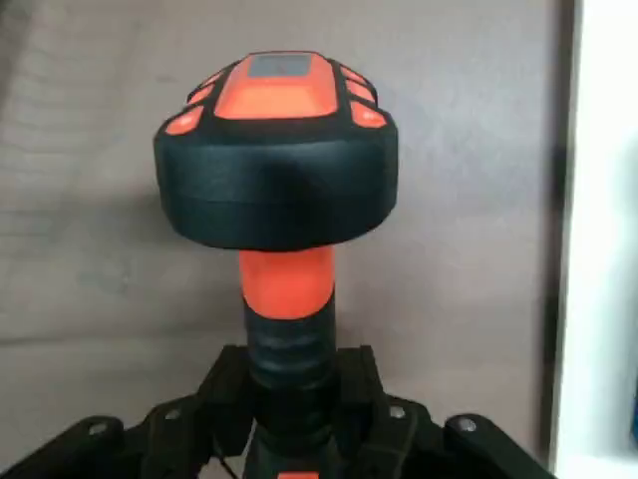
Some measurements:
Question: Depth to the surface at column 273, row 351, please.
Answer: 106 mm

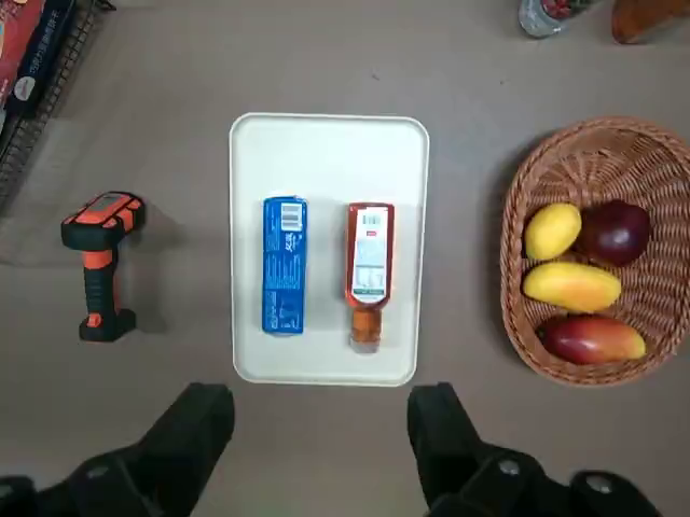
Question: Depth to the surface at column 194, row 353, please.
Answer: 612 mm

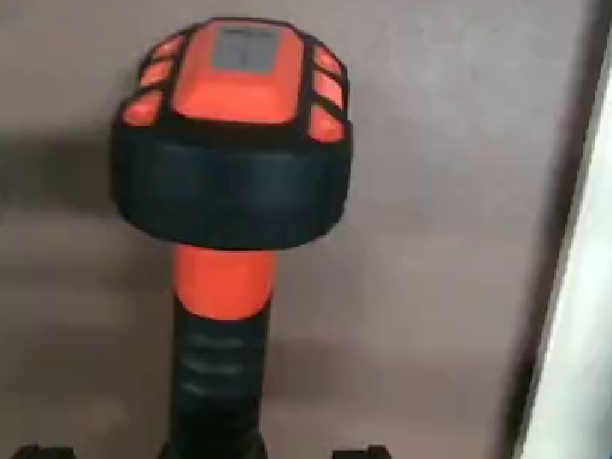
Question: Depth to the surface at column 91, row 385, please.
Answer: 250 mm

